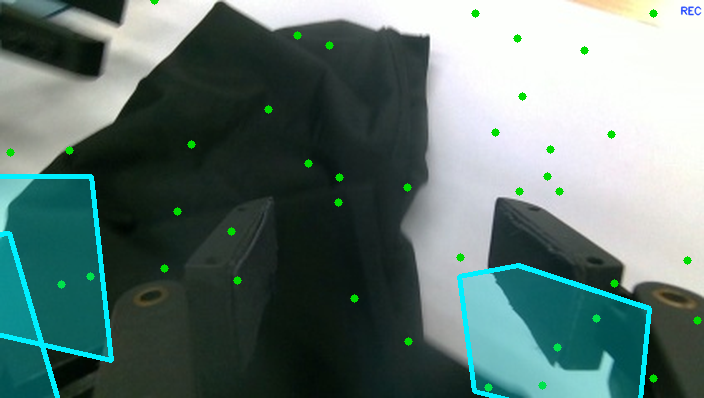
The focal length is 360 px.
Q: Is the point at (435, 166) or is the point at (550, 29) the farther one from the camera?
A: point at (550, 29)
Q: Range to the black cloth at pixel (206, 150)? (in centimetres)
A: 18.4
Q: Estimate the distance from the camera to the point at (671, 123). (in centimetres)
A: 19.3
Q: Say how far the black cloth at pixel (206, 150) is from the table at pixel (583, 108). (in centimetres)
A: 20.8
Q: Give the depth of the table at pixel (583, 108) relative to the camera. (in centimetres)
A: 20.3
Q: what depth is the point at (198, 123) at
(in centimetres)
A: 18.7
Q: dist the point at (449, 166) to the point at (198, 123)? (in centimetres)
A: 13.2
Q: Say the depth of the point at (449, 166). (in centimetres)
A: 18.6
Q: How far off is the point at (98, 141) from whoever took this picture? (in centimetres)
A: 17.6
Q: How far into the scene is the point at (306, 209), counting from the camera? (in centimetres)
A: 16.3
